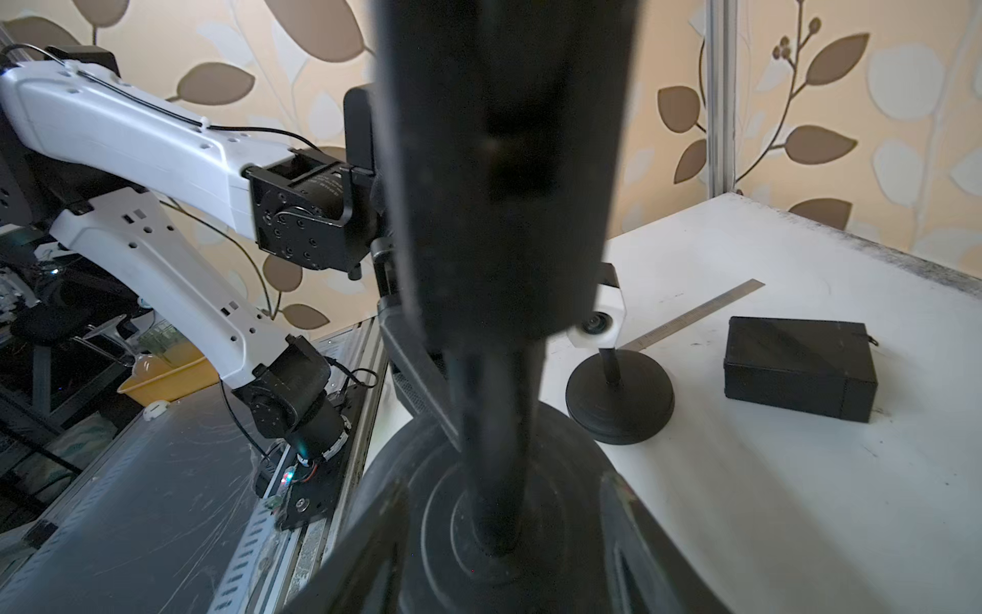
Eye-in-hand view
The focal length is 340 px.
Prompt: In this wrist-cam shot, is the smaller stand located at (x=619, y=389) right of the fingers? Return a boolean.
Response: True

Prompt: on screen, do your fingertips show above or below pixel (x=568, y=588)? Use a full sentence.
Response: The fingertips appear above pixel (x=568, y=588) in the camera image.

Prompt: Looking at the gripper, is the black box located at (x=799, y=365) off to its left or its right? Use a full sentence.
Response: In the photo, the black box located at (x=799, y=365) is found to the right of the gripper.

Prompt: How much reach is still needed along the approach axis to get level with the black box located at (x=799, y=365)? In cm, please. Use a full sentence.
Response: The along-axis distance from the fingertips to the black box located at (x=799, y=365) works out to 17.9cm.

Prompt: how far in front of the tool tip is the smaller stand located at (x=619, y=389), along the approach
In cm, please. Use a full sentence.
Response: The forward distance from the fingertips along the tool axis to the smaller stand located at (x=619, y=389) is 23.4cm.

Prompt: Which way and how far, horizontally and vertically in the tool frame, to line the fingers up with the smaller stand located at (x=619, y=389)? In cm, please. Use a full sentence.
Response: The sideways and vertical offset from the gripper's axis to the smaller stand located at (x=619, y=389) is 12.8cm right and 15.9cm down.

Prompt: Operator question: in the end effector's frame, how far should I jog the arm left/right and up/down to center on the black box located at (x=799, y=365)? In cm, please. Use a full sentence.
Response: The sideways and vertical offset from the gripper's axis to the black box located at (x=799, y=365) is 25.5cm right and 9.0cm down.

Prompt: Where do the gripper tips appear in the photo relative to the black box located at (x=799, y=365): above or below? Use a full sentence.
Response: The gripper tips appear below the black box located at (x=799, y=365) in the photo.

